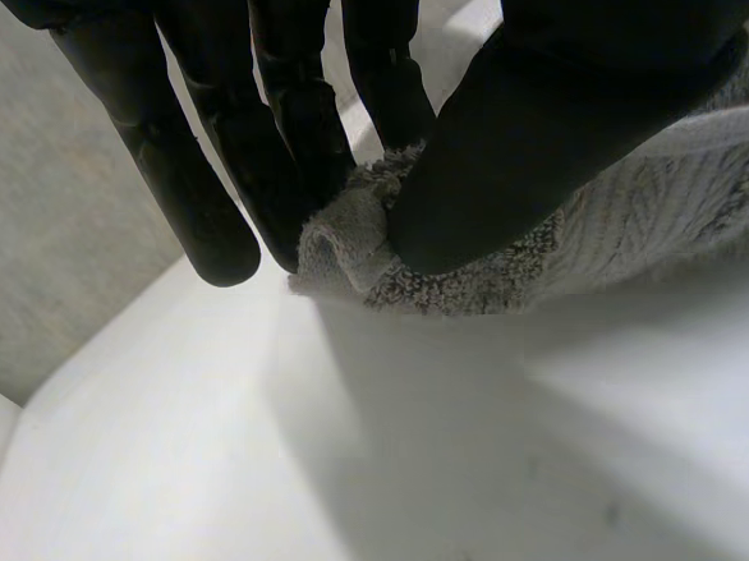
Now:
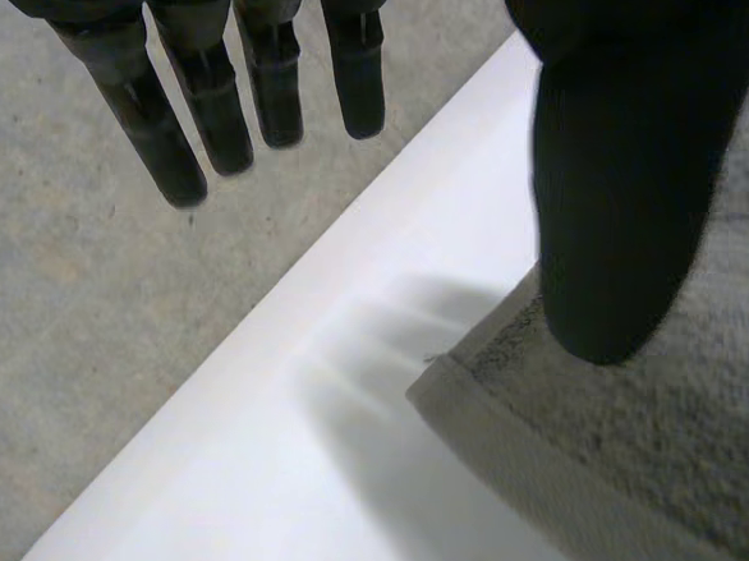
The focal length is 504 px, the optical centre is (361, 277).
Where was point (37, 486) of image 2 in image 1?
[60, 330]
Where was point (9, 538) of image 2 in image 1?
[38, 365]
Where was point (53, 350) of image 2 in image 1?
[76, 231]
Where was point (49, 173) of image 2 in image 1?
[81, 96]
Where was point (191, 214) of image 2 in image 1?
hidden
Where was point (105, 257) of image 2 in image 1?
[119, 165]
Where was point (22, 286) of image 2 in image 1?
[56, 180]
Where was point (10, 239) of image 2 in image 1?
[50, 144]
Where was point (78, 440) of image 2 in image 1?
[91, 300]
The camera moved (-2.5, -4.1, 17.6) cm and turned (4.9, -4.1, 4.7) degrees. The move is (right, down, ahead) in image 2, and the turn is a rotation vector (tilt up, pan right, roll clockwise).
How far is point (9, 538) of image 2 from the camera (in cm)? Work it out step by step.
Match in image 1: (38, 365)
Lens distortion: small
Corrected for the turn = (38, 365) rotated by (-4.9, 4.1, -4.7) degrees = (90, 430)
Disparity in y = 430 − 538 = -108 px
Pixels from centre = 430 − 277 = 153 px
Depth = (focal length × move down − pixels from centre × move ahead) ÷ disparity = (504 × (-4.1) − 153 × 17.6) ÷ (-108) = (-2066.4 − 2692.8) ÷ (-108) = -4759.2 ÷ (-108) = 44.1 cm
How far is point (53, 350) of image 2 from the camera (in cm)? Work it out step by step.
Match in image 1: (76, 231)
Lens distortion: small
Corrected for the turn = (76, 231) rotated by (-4.9, 4.1, -4.7) degrees = (121, 296)
Disparity in x = 121 − 53 = 68 px
Pixels from centre = 121 − 361 = -240 px
Depth = (focal length × move right − pixels from centre × move ahead) ÷ disparity = (504 × (-2.5) − (-240) × 17.6) ÷ 68 = (-1260 − (-4224)) ÷ 68 = 2964 ÷ 68 = 43.6 cm
